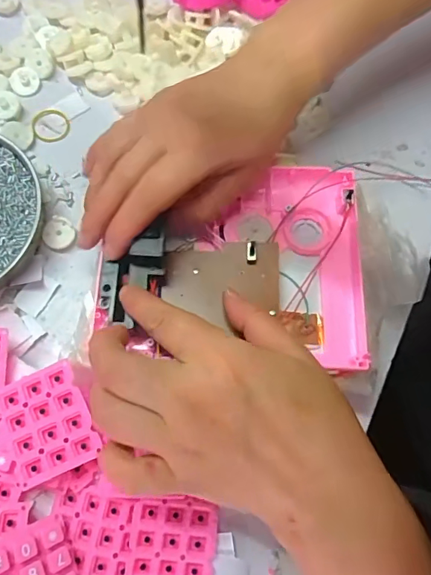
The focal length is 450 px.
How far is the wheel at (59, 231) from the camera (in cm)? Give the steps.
Opposite edges: (58, 215), (58, 251)
Physical span ≈ 2.6 cm
Span in the image = 251 - 215 = 36 px
Distance = focal length × physical span / span in the image = 450 × 2.6 / 36 = 32.5 cm
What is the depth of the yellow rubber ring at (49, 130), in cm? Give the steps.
Opposite edges: (30, 125), (70, 125)
Physical span ≈ 3.2 cm
Span in the image = 70 - 30 = 40 px
Distance = focal length × physical span / span in the image = 450 × 3.2 / 40 = 36.0 cm
